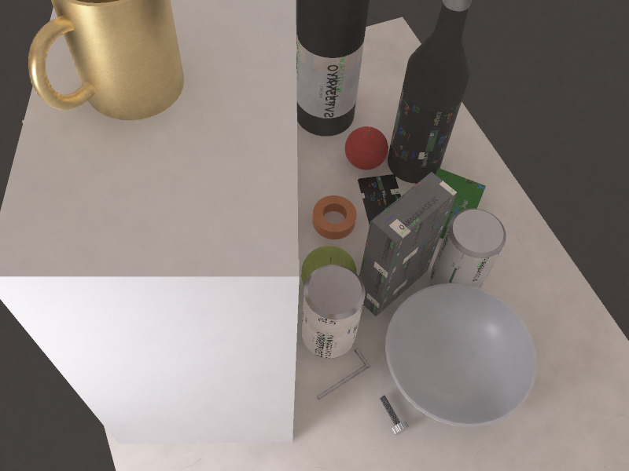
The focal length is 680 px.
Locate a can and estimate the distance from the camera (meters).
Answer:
[332,310], 0.718 meters

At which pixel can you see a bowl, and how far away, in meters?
(461,355), 0.823 meters

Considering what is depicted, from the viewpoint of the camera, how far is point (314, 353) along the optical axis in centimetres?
81.5

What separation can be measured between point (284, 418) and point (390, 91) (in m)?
0.562

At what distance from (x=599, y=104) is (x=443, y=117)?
1.377m

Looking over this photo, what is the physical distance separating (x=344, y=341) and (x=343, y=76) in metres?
0.351

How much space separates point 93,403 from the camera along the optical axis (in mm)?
631

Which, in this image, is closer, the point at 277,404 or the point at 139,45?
the point at 139,45

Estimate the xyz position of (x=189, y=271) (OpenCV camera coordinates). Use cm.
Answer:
(-7.7, 2.2, 42.2)

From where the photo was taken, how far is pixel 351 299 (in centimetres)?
72.5

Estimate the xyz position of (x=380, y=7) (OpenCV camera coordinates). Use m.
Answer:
(0.214, -0.735, 2.194)

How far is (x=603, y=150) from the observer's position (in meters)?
1.922

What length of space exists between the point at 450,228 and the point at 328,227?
17.9 centimetres

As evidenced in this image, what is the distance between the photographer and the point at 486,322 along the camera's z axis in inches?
32.56

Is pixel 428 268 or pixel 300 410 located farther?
pixel 428 268

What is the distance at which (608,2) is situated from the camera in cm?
224.8

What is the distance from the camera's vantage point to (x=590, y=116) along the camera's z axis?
1.986m

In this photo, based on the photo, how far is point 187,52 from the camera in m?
0.519

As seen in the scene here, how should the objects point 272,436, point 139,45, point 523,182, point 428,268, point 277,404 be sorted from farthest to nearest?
point 523,182
point 428,268
point 272,436
point 277,404
point 139,45

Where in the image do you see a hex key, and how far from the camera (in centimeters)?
(347,377), 80.2 centimeters
